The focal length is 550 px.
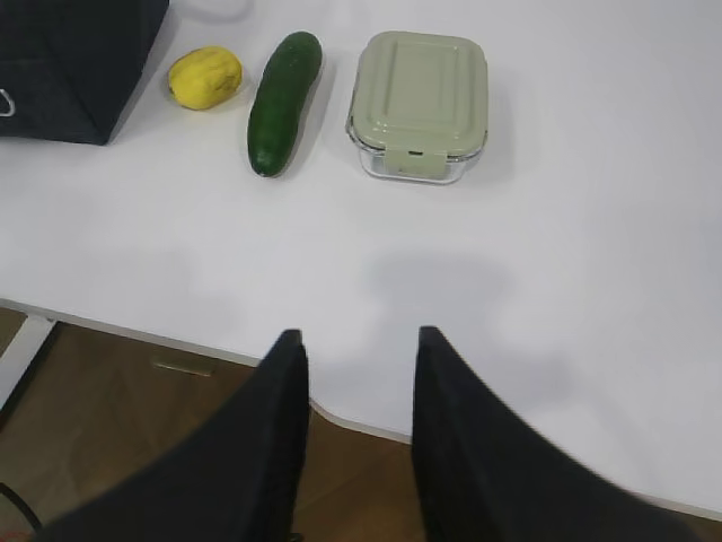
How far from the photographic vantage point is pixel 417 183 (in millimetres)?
442

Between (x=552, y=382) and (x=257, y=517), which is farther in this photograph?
(x=552, y=382)

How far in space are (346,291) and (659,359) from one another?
0.21 metres

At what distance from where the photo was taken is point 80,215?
1.370 feet

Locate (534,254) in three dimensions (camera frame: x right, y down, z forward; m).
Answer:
(0.125, 0.003, 0.407)

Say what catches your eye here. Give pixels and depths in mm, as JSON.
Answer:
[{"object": "lemon", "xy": [205, 77], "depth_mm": 463}]

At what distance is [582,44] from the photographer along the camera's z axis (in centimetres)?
54.9

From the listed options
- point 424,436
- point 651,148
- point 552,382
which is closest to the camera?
point 424,436

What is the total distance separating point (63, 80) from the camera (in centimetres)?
40.4

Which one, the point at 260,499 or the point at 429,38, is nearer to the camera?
the point at 260,499

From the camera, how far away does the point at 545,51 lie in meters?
0.54

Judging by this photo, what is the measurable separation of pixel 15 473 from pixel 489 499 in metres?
1.26

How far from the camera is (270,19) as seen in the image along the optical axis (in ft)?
1.84

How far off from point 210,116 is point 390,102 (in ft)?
0.55

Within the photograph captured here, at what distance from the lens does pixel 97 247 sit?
401 mm

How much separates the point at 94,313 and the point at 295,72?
24.5 cm

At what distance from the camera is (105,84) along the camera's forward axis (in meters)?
0.45

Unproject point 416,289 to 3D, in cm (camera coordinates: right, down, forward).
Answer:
(3.8, 2.8, 38.8)
